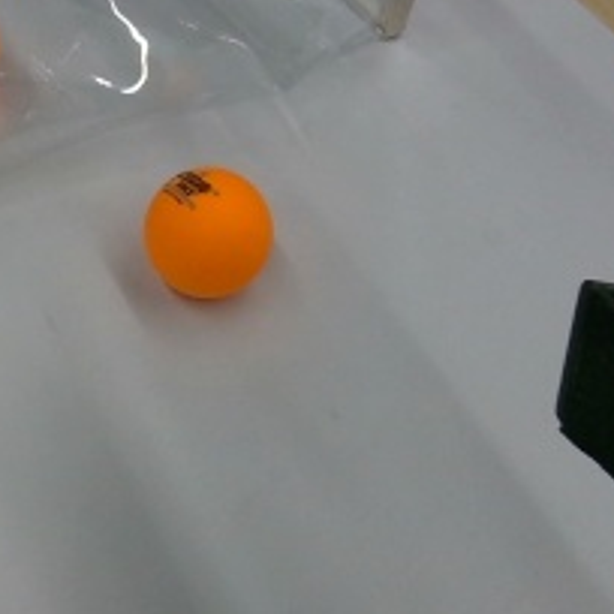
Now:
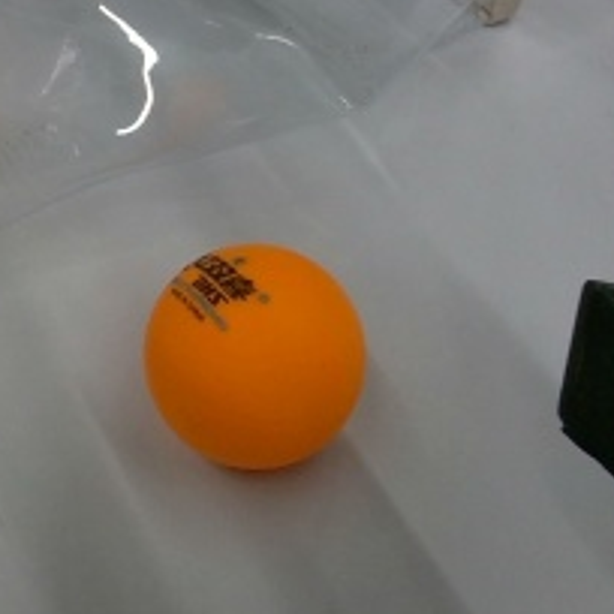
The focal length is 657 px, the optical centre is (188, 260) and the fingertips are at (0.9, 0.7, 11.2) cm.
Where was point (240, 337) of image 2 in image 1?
[201, 214]
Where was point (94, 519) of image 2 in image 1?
[108, 324]
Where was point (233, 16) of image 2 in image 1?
[205, 22]
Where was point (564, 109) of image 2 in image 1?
[427, 102]
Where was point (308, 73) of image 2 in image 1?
[254, 66]
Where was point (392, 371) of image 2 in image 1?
[293, 255]
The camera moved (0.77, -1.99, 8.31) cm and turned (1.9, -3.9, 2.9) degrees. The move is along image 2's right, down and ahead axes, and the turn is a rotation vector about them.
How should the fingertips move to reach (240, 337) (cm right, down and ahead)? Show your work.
In image 1: (201, 214)
Lens distortion: small
Without the rotation = (201, 214) rotated by (-1.9, 3.9, -2.9) degrees = (244, 234)
Shift in y = 234 - 337 = -103 px
Pixels from centre = 234 - 260 = -26 px
Depth = (focal length * move down - pixels from centre * move ahead) / shift = (657 * (-1.99) - (-26) * 8.31) / (-103) = (-1307.43 - (-216.06)) / (-103) = -1091.37 / (-103) = 10.6 cm
Right of the camera = (x - centre x) * depth / focal length = (240 - 188) * 10.6 / 657 = 0.8 cm
Down from the camera = (y - centre y) * depth / focal length = (337 - 260) * 10.6 / 657 = 1.2 cm
Offset = (right, down, depth) - fingertips = (0.8, 1.2, 10.6) - (0.9, 0.7, 11.2) = (-0.1, 0.5, -0.6) cm
Would the fingertips close on that exact spot? yes
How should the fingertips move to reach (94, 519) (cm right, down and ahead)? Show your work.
In image 1: (108, 324)
Lens distortion: small
Without the rotation = (108, 324) rotated by (-1.9, 3.9, -2.9) degrees = (157, 348)
Shift in y = 348 - 519 = -171 px
Pixels from centre = 348 - 260 = 88 px
Depth = (focal length * move down - pixels from centre * move ahead) / shift = (657 * (-1.99) - 88 * 8.31) / (-171) = (-1307.43 - 731.28) / (-171) = -2038.71 / (-171) = 11.9 cm
Right of the camera = (x - centre x) * depth / focal length = (94 - 188) * 11.9 / 657 = -1.7 cm
Down from the camera = (y - centre y) * depth / focal length = (519 - 260) * 11.9 / 657 = 4.7 cm
Offset = (right, down, depth) - fingertips = (-1.7, 4.7, 11.9) - (0.9, 0.7, 11.2) = (-2.6, 4.0, 0.7) cm
Would the fingertips close on that exact spot? no
